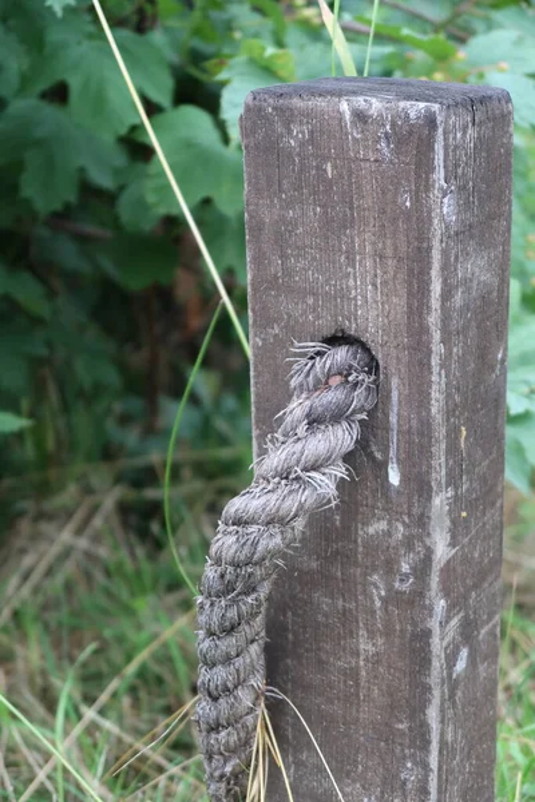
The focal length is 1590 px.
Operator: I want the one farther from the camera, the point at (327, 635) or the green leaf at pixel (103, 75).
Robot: the green leaf at pixel (103, 75)
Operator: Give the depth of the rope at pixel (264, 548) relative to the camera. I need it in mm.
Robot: 744 millimeters
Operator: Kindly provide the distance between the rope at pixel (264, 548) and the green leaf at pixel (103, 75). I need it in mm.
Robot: 483 millimeters
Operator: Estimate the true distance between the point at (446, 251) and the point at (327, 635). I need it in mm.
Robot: 207 millimeters
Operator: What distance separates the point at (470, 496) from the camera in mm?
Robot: 781 millimeters
